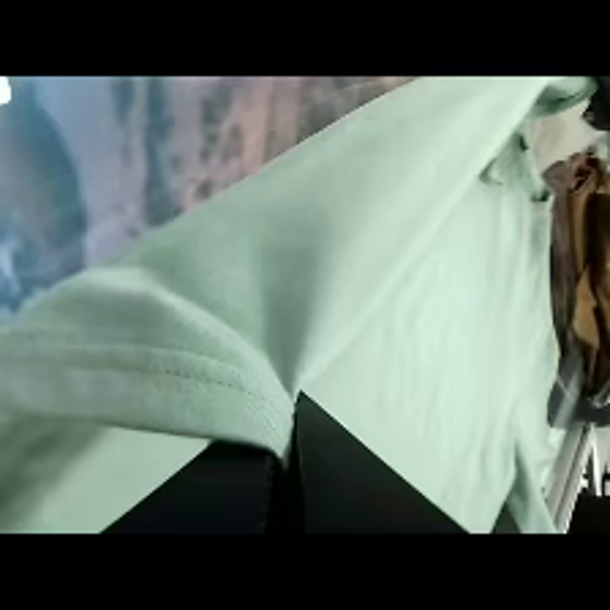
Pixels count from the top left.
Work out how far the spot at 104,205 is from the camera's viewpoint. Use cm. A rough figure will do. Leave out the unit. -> 23
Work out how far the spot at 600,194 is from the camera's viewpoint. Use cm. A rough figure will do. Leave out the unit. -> 84
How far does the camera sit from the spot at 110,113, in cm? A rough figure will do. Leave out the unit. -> 23
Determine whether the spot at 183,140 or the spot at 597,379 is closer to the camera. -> spot at 183,140
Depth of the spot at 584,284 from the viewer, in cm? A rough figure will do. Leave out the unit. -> 88
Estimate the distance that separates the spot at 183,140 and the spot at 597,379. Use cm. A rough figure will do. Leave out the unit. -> 86
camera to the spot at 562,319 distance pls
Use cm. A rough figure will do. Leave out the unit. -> 83
